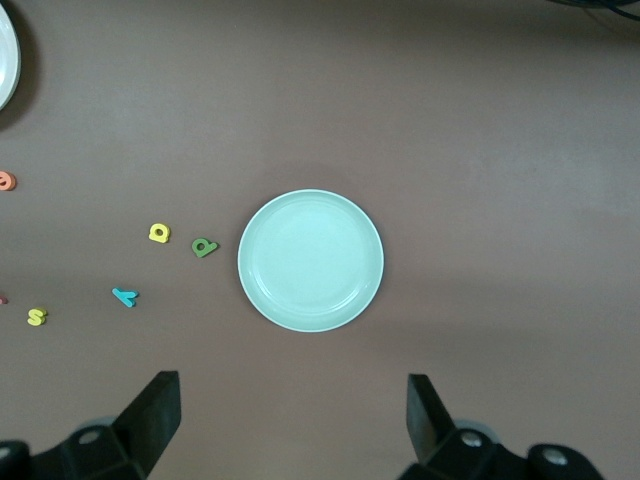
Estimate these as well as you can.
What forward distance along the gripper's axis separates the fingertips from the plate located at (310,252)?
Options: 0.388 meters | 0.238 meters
0.388 meters
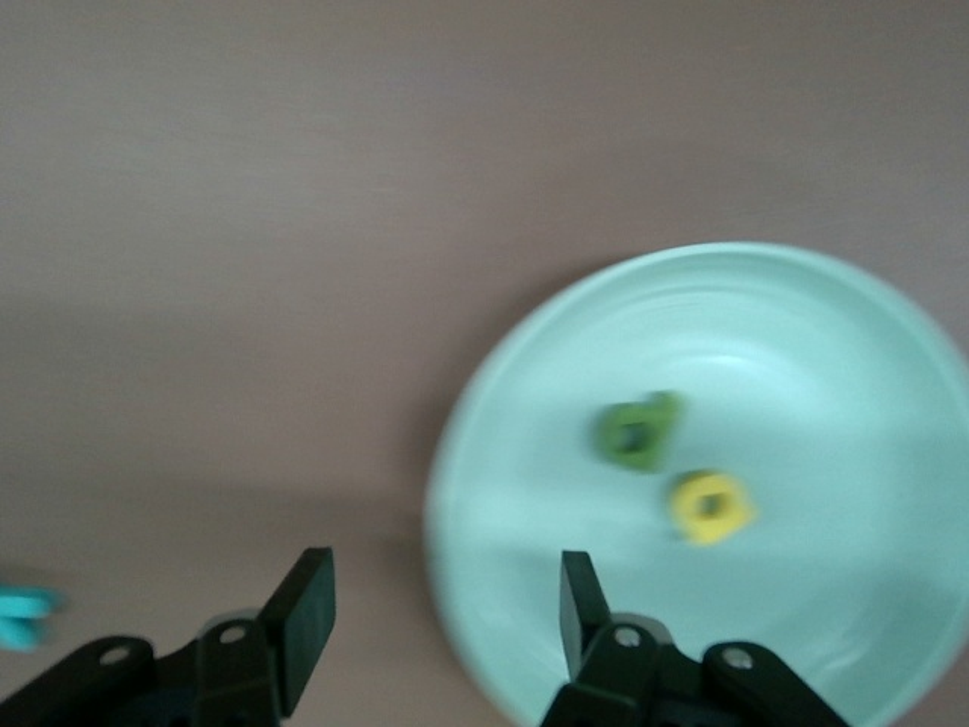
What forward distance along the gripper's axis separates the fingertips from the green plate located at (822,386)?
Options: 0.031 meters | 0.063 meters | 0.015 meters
0.063 meters
